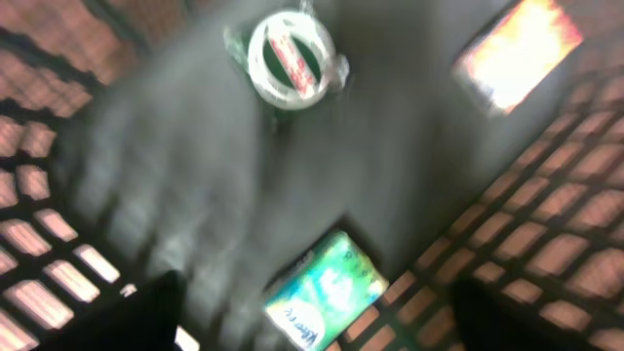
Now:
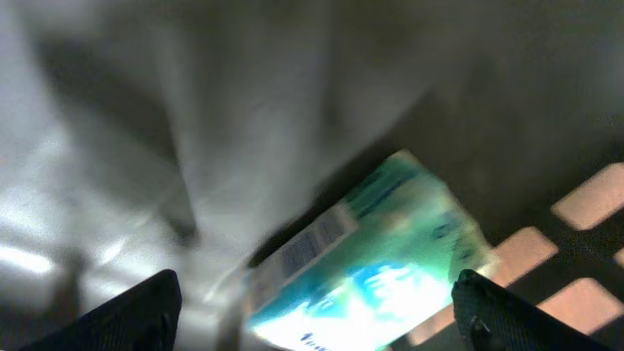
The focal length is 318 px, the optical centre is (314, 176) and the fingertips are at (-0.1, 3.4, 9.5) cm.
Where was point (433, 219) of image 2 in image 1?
[344, 249]
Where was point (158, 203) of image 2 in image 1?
[229, 249]
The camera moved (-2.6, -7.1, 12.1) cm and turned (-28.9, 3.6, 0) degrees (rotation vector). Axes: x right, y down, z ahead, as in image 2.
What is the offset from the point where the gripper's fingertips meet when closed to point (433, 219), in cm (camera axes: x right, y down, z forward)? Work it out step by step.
Match in image 1: (344, 249)
Lens distortion: small
Corrected for the turn = (344, 249) rotated by (28.9, -3.6, 0) degrees = (324, 85)
Parallax in y = 85 - 219 = -134 px
Pixels from centre = 85 - 176 = -91 px
Depth = (focal length * move down - pixels from centre * move ahead) / parallax = (318 * (-7.1) - (-91) * 12.1) / (-134) = (-2257.8 - (-1101.1)) / (-134) = -1156.7 / (-134) = 8.6 cm
Right of the camera = (x - centre x) * depth / focal length = (433 - 314) * 8.6 / 318 = 3.2 cm
Down from the camera = (y - centre y) * depth / focal length = (219 - 176) * 8.6 / 318 = 1.2 cm
Offset = (right, down, depth) - fingertips = (3.2, 1.2, 8.6) - (-0.1, 3.4, 9.5) = (3.3, -2.2, -0.9) cm
Would closing now pinch that exact spot? no
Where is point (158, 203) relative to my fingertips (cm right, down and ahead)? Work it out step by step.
Match in image 1: (229, 249)
Lens distortion: small
Corrected for the turn = (229, 249) rotated by (28.9, -3.6, 0) degrees = (205, 85)
Parallax in y = 85 - 203 = -118 px
Pixels from centre = 85 - 176 = -91 px
Depth = (focal length * move down - pixels from centre * move ahead) / parallax = (318 * (-7.1) - (-91) * 12.1) / (-118) = (-2257.8 - (-1101.1)) / (-118) = -1156.7 / (-118) = 9.8 cm
Right of the camera = (x - centre x) * depth / focal length = (158 - 314) * 9.8 / 318 = -4.8 cm
Down from the camera = (y - centre y) * depth / focal length = (203 - 176) * 9.8 / 318 = 0.8 cm
Offset = (right, down, depth) - fingertips = (-4.8, 0.8, 9.8) - (-0.1, 3.4, 9.5) = (-4.7, -2.6, 0.3) cm
Would closing now pinch that exact spot? no
